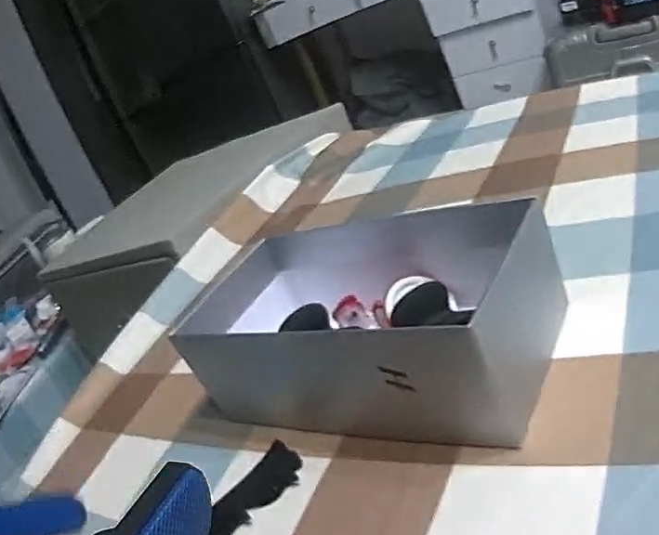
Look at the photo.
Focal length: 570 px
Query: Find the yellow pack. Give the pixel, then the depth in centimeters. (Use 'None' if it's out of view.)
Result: None
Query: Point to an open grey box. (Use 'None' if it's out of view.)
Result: (x=382, y=394)
